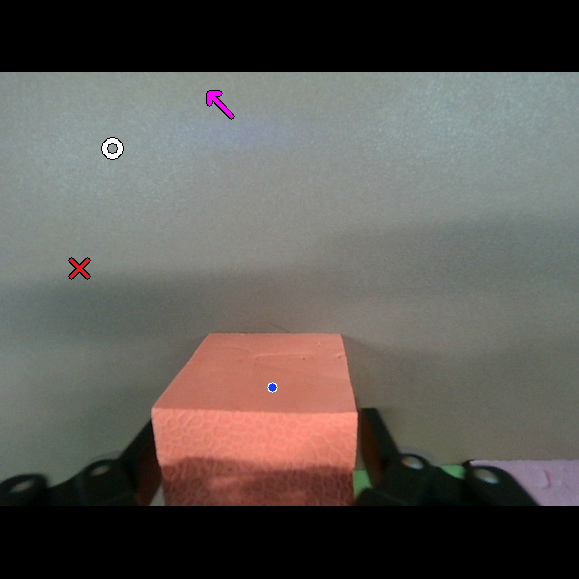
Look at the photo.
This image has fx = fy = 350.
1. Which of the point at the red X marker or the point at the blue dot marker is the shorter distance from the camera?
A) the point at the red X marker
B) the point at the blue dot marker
B) the point at the blue dot marker
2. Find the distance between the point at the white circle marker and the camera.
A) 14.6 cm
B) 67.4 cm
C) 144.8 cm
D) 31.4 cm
A) 14.6 cm
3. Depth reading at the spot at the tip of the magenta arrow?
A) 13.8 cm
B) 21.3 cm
A) 13.8 cm
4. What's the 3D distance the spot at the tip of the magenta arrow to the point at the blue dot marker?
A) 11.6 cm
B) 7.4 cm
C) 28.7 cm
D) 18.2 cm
A) 11.6 cm
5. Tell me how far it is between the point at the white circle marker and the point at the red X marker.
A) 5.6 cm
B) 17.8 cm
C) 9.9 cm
A) 5.6 cm
